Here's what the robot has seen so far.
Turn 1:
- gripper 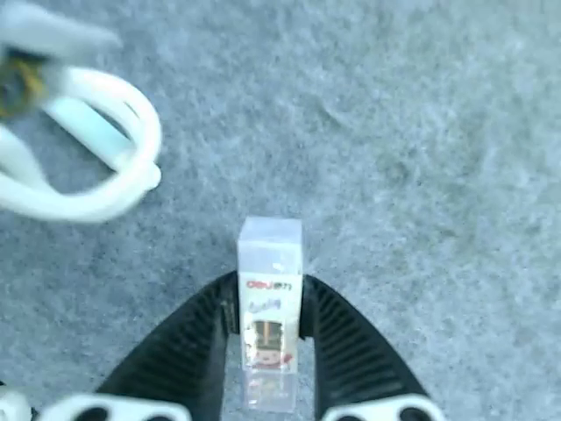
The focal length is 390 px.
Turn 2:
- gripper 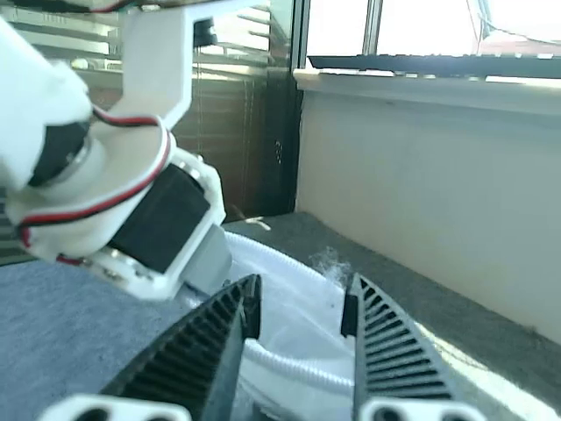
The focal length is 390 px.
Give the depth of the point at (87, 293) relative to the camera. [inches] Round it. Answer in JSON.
{"result_in": 19}

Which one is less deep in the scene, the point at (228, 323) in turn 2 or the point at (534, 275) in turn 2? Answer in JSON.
{"result": "point at (228, 323) in turn 2"}

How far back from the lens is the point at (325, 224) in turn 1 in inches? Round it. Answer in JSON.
{"result_in": 7}

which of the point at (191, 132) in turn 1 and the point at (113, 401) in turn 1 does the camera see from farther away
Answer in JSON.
{"result": "point at (191, 132) in turn 1"}

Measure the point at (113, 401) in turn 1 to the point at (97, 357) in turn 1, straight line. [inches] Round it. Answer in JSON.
{"result_in": 6}

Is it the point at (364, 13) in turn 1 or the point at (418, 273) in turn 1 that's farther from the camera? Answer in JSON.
{"result": "point at (418, 273) in turn 1"}

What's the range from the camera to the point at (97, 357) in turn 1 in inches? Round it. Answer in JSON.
{"result_in": 8}

